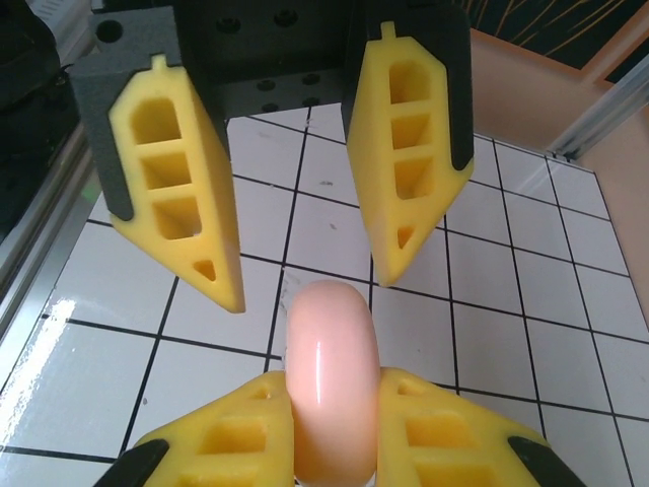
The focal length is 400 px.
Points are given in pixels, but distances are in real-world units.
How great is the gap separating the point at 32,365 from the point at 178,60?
335mm

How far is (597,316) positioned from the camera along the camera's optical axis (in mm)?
522

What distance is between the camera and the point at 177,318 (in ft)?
1.215

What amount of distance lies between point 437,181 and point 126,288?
0.346 metres

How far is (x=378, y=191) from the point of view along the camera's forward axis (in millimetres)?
106

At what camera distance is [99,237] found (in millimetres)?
386

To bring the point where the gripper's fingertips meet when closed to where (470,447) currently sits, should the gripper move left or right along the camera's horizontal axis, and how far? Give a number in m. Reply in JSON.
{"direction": "right", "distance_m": 0.020}

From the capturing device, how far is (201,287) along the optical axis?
104 mm

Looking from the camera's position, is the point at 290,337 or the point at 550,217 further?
the point at 550,217

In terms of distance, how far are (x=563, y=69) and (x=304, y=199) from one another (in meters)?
0.474

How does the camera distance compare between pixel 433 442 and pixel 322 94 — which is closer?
pixel 433 442

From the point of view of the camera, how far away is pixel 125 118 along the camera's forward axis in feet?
0.306

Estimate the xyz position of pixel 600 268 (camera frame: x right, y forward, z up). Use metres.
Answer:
(0.397, 0.569, -0.029)

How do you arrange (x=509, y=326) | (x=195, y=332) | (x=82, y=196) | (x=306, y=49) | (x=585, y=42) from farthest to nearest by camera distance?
(x=585, y=42), (x=509, y=326), (x=82, y=196), (x=195, y=332), (x=306, y=49)

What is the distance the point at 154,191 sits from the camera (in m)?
0.097

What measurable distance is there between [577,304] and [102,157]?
582 mm

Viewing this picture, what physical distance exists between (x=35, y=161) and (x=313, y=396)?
1.449 ft

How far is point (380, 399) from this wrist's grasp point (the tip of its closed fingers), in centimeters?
2.0

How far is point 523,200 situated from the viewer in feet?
1.947

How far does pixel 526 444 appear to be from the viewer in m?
0.059

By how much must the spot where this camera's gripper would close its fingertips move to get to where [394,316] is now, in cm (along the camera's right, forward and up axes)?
(7.5, 34.4, -4.0)

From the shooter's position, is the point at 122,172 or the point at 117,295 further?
the point at 117,295

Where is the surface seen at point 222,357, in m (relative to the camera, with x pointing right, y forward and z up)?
(-0.093, 0.365, -0.100)

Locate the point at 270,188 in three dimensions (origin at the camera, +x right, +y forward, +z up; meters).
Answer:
(-0.064, 0.472, 0.070)

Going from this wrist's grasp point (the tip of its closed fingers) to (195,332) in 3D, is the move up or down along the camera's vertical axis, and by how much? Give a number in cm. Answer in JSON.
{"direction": "down", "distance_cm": 4.3}

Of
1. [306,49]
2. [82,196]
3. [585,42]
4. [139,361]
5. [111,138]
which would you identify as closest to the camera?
[111,138]

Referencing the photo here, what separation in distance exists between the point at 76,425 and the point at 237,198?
26.0 centimetres
